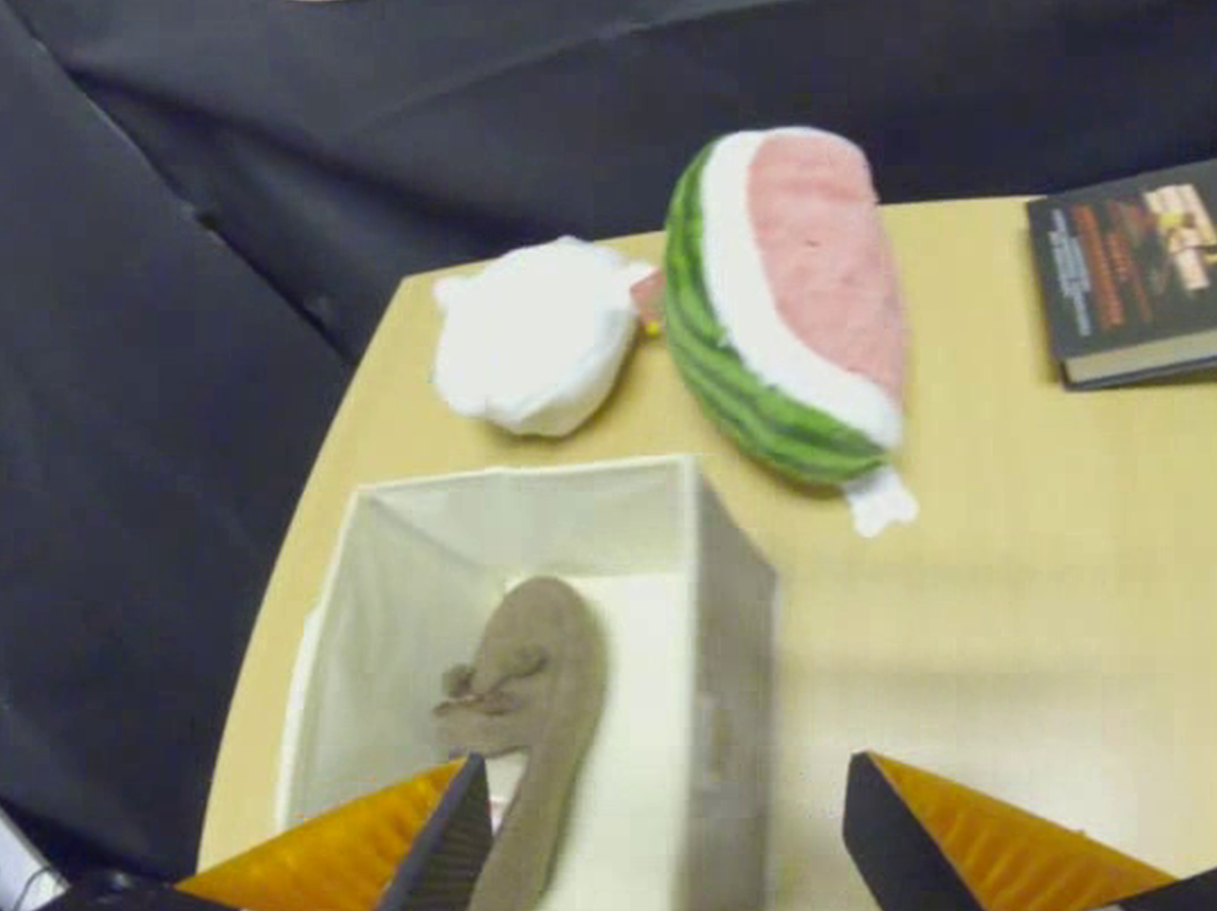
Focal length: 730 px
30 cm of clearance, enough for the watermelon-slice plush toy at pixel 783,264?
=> Yes.
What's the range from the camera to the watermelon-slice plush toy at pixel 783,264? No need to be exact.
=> 0.40 m from the camera.
